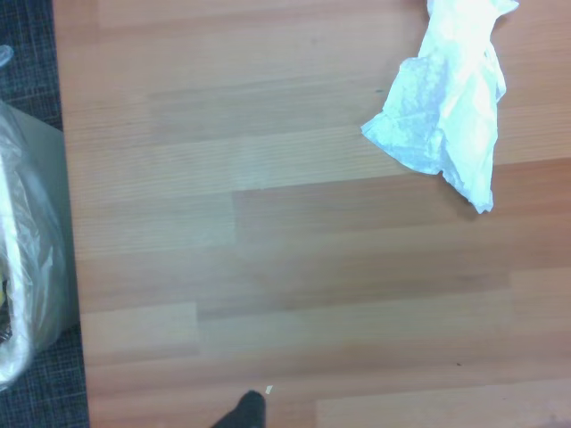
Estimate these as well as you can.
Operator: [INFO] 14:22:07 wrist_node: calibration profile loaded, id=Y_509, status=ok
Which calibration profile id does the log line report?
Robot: The log line reports the calibration profile id Y_509.
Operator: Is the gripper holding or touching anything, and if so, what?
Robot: The gripper doesn't appear to be holding or touching any object.
Operator: How far into the scene is the tissue at [450, 107], counting from the camera (inches)?
Robot: Its depth is about 16.5 inches.
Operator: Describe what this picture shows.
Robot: A crumpled white tissue lies on a striped wooden surface, with a plastic-lined bin at the left edge and a dark gripper tip at the bottom.
Operator: I want to know how far the spot at pixel [376, 119] is from the camera. Report lengths in inches.
Robot: Estimated at 17.0 inches.
Operator: So is the spot at pixel [417, 336] further from the camera than 27 inches, would you say?
Robot: No
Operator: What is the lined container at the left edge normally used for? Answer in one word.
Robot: Trash
